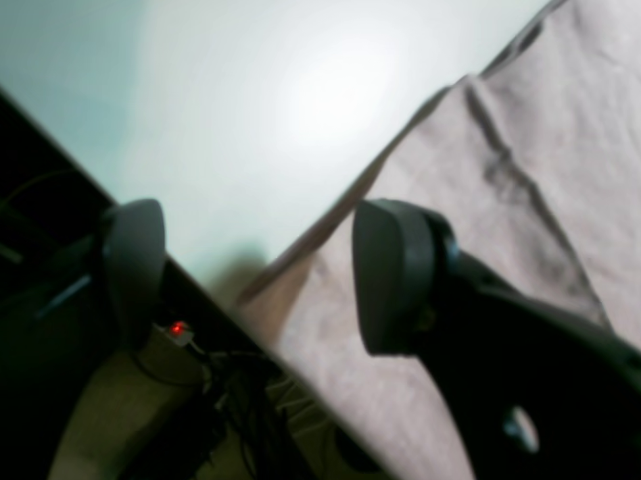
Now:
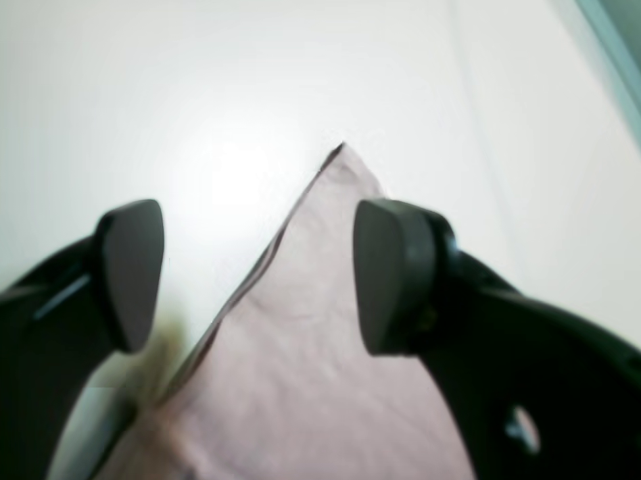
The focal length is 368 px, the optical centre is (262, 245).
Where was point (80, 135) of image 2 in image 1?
out of view
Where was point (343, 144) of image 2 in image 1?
out of view
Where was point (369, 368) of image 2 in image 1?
out of view
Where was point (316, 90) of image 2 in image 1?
out of view
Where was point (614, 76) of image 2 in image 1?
out of view
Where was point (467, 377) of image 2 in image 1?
on the gripper
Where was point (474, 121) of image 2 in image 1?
out of view
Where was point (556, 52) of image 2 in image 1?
out of view
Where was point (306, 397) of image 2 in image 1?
[584, 147]
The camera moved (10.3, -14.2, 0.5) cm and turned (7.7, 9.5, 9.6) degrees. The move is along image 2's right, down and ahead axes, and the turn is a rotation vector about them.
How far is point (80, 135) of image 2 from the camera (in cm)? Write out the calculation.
Same point in image 1: out of view, so can't triangulate
Depth by eye ≈ 19.8 cm
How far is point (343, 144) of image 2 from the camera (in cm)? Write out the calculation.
Same point in image 1: out of view, so can't triangulate
Depth by eye ≈ 26.2 cm
